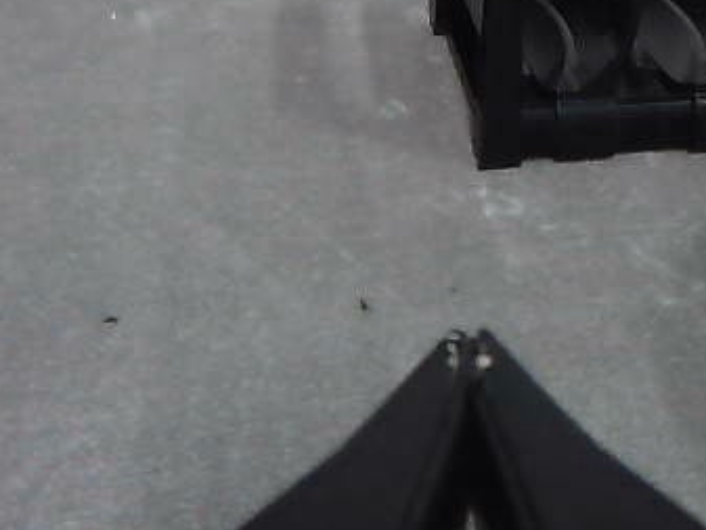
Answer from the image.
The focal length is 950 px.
Q: Locate a rack with one point.
A: column 621, row 55
Q: What's the distance to the point at column 629, row 363 from the camera position (centimetres)? Round it. Say it as you would aloud.
A: twenty-seven centimetres
Q: What's the z-distance of the point at column 396, row 40 from the camera (centimetres)? Round it. Say it as you would aloud.
A: forty-two centimetres
